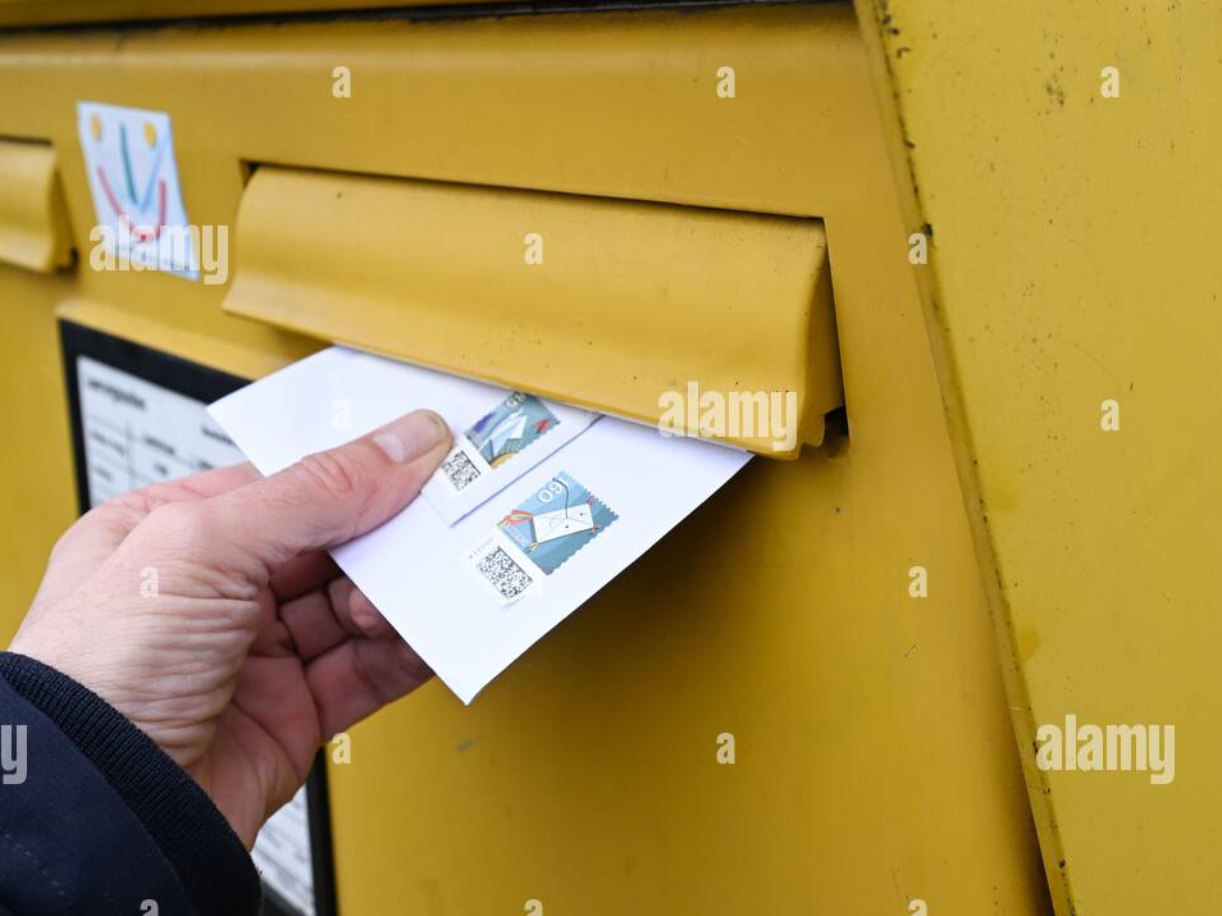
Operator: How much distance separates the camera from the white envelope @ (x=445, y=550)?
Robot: The camera sees the white envelope @ (x=445, y=550) at a depth of 70.4 centimeters.
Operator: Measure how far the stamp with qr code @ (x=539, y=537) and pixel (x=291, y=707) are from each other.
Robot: The stamp with qr code @ (x=539, y=537) and pixel (x=291, y=707) are 21.5 centimeters apart.
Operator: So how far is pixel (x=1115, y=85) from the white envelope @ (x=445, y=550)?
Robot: Pixel (x=1115, y=85) and the white envelope @ (x=445, y=550) are 28.4 centimeters apart.
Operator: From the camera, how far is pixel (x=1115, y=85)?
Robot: Pixel (x=1115, y=85) is at a depth of 60.3 centimeters.
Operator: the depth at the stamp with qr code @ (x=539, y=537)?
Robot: The depth of the stamp with qr code @ (x=539, y=537) is 68.5 centimeters.
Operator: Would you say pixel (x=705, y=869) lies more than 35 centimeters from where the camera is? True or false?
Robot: True
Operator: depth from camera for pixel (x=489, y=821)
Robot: Along the camera's viewing axis, pixel (x=489, y=821) is 83.7 centimeters out.
